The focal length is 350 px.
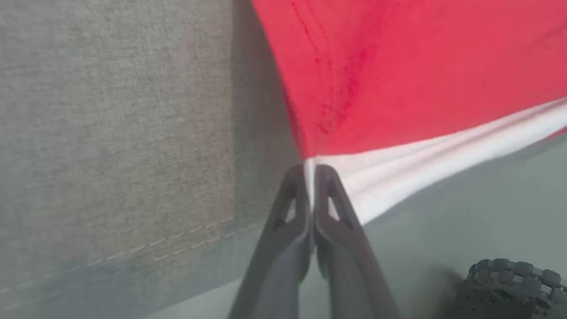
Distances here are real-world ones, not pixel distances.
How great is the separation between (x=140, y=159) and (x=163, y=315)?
0.054 m

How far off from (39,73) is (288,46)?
3.01 inches

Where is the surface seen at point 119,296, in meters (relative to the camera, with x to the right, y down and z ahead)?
(-0.052, 0.043, 0.122)

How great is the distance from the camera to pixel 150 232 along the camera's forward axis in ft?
0.408

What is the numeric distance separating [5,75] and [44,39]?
15 millimetres

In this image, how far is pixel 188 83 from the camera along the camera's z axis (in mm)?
127

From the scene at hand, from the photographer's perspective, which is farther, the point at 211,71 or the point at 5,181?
the point at 211,71

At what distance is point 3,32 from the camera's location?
10.5cm

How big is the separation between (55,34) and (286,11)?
7.5cm

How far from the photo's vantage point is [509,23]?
0.602 feet

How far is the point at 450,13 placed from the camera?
16.9 centimetres

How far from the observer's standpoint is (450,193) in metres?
0.210

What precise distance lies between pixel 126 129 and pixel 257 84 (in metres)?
0.048

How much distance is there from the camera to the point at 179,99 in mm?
126

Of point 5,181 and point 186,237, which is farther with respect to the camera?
point 186,237

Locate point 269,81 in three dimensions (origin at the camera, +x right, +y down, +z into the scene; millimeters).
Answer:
(-6, -31, 139)

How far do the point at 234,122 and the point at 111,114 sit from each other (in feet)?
0.133

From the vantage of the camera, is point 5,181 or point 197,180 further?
point 197,180

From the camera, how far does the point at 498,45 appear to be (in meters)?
0.176

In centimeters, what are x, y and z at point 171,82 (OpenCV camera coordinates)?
(-3.8, -2.6, 12.4)

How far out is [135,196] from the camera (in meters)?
0.122
